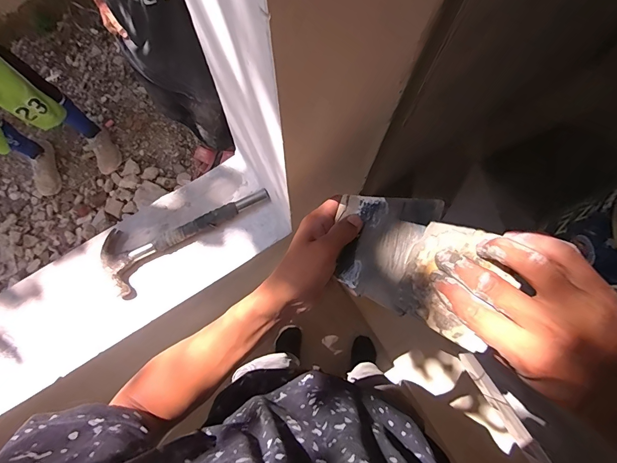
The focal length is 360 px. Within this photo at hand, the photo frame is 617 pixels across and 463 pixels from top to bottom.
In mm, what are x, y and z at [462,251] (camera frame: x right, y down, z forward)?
(121, 16, 293)

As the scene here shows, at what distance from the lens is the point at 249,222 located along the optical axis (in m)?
0.586

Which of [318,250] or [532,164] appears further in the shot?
[532,164]

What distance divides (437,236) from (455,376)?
1.186m

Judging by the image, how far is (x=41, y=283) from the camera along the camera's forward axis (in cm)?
55.0

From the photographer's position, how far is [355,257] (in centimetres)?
34.6

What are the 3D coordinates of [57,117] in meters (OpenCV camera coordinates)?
(-0.987, -0.447, 1.345)

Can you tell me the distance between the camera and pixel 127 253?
0.554 metres

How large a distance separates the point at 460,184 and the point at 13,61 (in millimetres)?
1466

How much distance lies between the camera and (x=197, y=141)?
1.835 meters

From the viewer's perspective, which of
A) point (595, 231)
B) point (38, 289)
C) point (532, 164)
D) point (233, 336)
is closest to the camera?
point (233, 336)

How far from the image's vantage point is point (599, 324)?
222 millimetres

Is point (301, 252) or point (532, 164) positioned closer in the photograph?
point (301, 252)

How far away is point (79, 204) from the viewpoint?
1.739 metres

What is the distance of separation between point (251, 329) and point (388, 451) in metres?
0.193

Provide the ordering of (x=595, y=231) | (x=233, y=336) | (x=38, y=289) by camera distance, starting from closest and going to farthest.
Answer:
(x=233, y=336) < (x=595, y=231) < (x=38, y=289)

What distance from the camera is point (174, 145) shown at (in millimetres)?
1829

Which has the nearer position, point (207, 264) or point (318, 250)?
point (318, 250)

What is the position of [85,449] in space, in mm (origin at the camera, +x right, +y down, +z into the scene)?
(-192, 187, 295)

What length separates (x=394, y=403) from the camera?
662 mm

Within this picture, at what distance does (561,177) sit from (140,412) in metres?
0.711

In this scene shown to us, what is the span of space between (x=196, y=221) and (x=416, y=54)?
397mm

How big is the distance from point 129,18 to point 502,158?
919 millimetres
